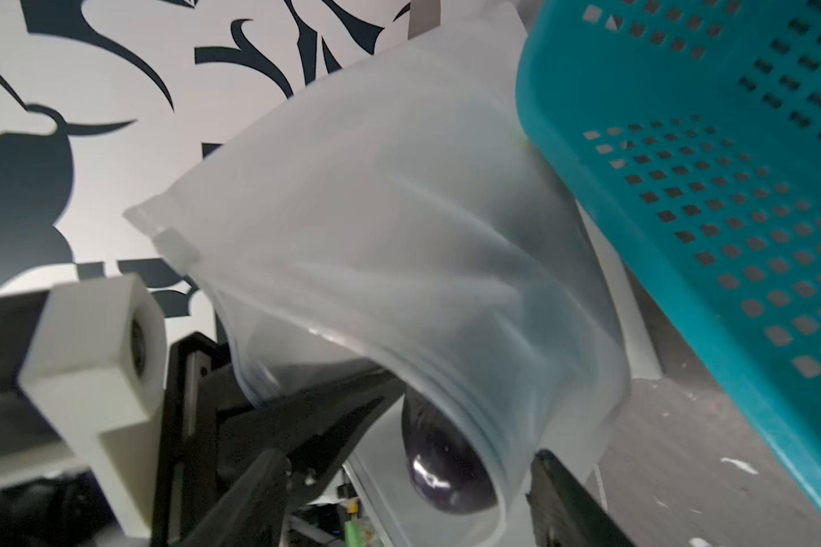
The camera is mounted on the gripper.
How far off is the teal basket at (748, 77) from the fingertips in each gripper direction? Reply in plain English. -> 17.1 cm to the right, 7.6 cm up and 15.1 cm forward to reach the teal basket.
